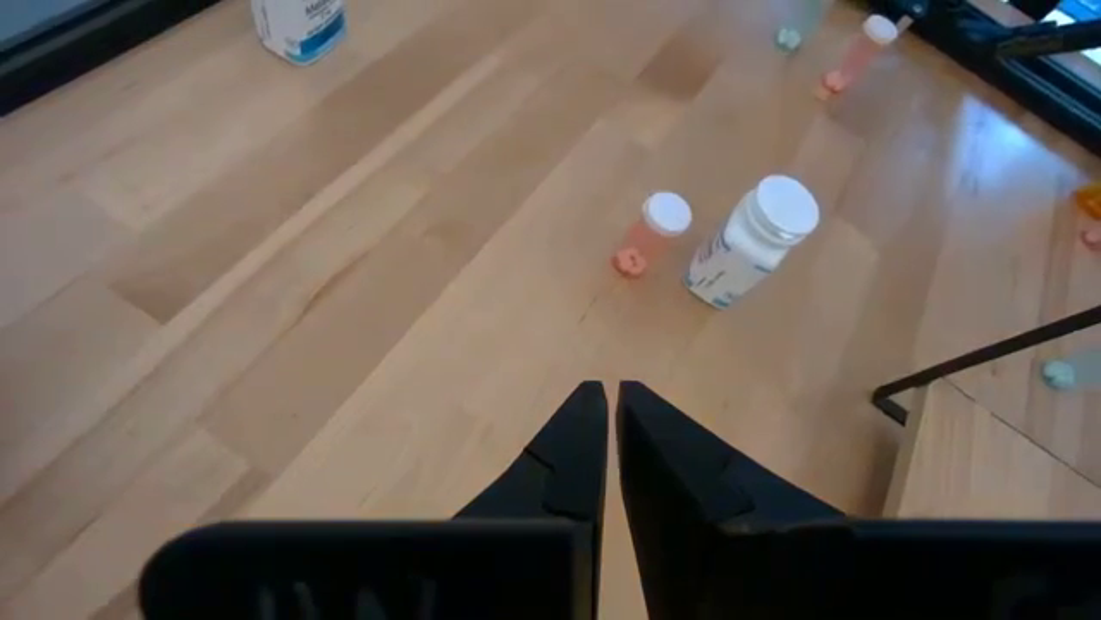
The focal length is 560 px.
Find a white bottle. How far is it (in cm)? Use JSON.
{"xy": [775, 217], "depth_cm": 29.7}
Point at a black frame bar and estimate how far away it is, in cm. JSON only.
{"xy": [1072, 324], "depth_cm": 26.7}
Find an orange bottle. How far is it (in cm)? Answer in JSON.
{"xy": [663, 223], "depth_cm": 30.5}
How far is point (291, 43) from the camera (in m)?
0.345
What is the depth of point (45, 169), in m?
0.290
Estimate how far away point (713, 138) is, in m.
0.434
